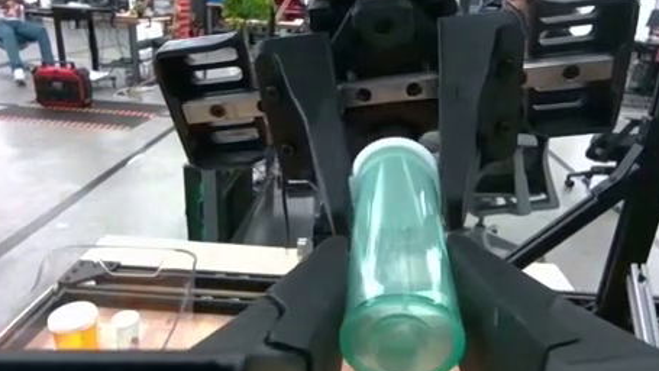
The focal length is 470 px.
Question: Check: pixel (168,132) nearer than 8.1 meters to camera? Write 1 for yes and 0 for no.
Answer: 1

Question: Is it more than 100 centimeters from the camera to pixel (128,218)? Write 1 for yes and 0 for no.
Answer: 1

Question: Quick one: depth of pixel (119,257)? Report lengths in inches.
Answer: about 28 inches

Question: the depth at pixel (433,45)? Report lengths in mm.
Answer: about 185 millimeters

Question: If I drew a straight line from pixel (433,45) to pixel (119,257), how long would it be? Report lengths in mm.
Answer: about 640 millimeters

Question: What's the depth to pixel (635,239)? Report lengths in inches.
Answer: about 22 inches

